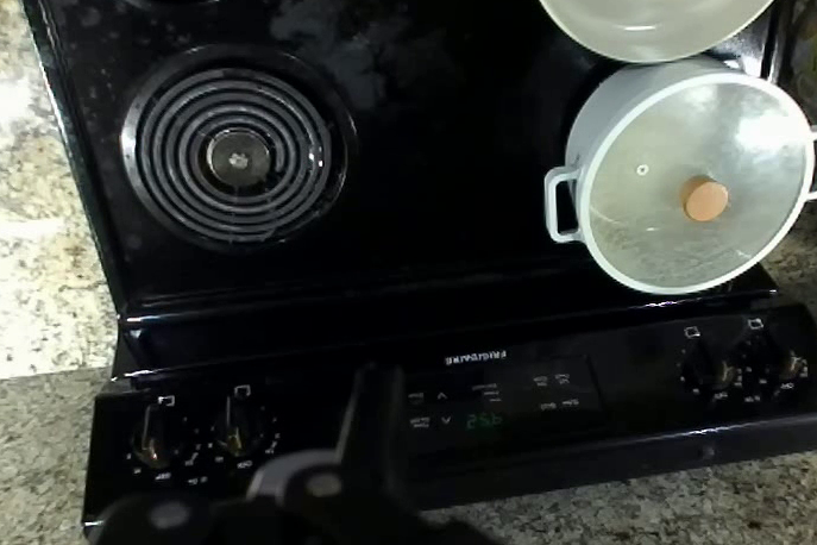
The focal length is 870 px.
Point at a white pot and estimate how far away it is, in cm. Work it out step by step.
Pixel: (683, 121)
Endpoints: (619, 282), (750, 77)
Apparent span = √((750 − 619)² + (282 − 77)²) = 243 px
Actual span ≈ 22.7 cm
Depth = focal length × actual span / apparent span = 870 × 22.7 / 243 = 81.3 cm
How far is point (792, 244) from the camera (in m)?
1.15
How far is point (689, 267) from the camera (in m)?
0.89
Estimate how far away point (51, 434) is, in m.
0.94
